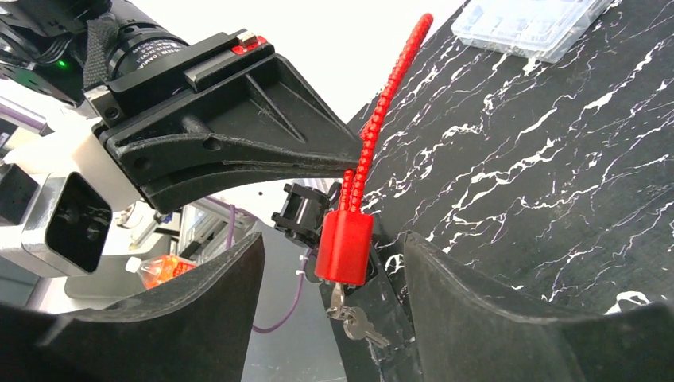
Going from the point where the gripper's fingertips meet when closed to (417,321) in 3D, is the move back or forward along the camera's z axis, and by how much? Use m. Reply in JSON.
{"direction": "back", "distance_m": 0.027}

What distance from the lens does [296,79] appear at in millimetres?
191

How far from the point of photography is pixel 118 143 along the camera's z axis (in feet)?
0.498

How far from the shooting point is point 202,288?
8.5cm

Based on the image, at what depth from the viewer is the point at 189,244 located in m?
1.032

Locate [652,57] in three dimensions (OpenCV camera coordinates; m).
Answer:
(0.357, -0.155, 0.387)

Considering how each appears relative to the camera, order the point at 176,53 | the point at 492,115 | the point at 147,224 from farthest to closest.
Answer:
1. the point at 147,224
2. the point at 492,115
3. the point at 176,53

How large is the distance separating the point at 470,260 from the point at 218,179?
1.129 feet

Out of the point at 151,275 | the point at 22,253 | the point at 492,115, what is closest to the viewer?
the point at 22,253

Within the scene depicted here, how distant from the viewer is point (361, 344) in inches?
18.96

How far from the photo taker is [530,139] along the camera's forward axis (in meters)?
0.445

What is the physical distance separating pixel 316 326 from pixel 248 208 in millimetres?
223

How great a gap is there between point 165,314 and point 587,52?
56.2cm

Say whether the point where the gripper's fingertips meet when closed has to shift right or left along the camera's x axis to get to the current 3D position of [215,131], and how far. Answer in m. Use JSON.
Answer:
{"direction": "left", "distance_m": 0.053}

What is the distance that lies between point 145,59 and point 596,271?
413 mm

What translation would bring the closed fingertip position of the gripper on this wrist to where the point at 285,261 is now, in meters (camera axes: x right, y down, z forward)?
(-0.097, 0.118, 0.549)

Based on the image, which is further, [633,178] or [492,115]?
[492,115]

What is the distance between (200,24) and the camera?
622 mm

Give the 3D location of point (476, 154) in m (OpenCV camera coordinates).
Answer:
(0.199, -0.057, 0.493)

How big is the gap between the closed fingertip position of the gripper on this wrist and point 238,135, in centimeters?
6.7

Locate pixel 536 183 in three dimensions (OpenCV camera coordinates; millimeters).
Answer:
(240, -13, 414)

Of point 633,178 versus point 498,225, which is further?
point 498,225

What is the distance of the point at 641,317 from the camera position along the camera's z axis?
0.037 m

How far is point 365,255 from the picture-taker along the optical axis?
148 millimetres

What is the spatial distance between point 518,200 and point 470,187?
6.9cm

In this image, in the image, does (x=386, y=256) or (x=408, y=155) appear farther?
(x=408, y=155)

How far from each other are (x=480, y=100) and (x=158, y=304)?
55.7cm
